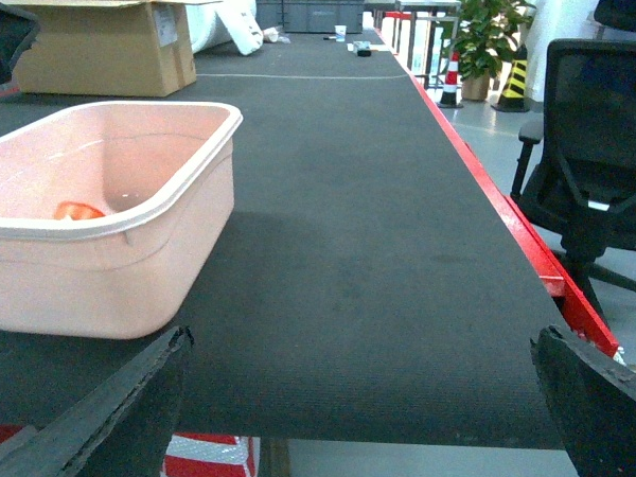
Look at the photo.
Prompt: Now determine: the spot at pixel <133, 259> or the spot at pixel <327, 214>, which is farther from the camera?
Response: spot at pixel <327, 214>

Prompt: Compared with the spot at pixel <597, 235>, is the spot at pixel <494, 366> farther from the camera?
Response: no

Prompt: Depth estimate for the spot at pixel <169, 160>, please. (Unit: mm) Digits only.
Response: 591

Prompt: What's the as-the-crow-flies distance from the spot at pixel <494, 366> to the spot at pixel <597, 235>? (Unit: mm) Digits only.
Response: 1232

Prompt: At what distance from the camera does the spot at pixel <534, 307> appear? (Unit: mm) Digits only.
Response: 437

